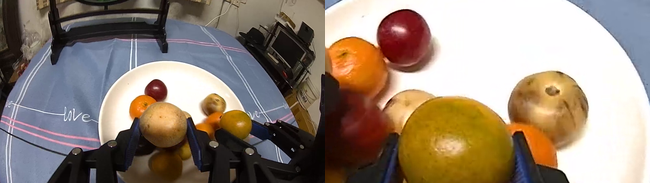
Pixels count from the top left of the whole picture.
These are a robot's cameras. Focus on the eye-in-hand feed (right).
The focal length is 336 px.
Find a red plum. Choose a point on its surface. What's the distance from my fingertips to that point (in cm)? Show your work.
Where the fingertips would meet: at (461, 149), depth: about 12.9 cm
Red plum: at (403, 38), depth: about 22.1 cm
Forward = object depth - fingertip depth = 22.1 - 12.9 = 9.2 cm
Right of the fingertips: about -3.8 cm
Down from the fingertips: about -4.9 cm
Total distance = sqrt(forward^2 + right^2 + down^2) = sqrt(9.2^2 + (-3.8)^2 + (-4.9)^2) = 11.1 cm
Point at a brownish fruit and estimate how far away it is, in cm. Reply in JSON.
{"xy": [548, 108], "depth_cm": 17.1}
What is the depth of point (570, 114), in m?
0.17
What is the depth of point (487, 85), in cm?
22.4
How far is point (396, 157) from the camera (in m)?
0.10
